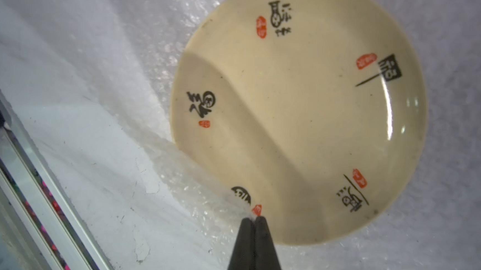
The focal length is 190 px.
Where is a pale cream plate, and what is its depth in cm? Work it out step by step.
Position in the image: (300, 100)
Opposite edges: (212, 12), (399, 194)
Apparent size = √((399 − 212)² + (194 − 12)²) = 261 px
Real size ≈ 15.8 cm
Depth = focal length × real size / apparent size = 190 × 15.8 / 261 = 11.5 cm
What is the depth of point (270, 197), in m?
0.132
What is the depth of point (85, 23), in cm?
15.6
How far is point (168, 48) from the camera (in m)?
0.144
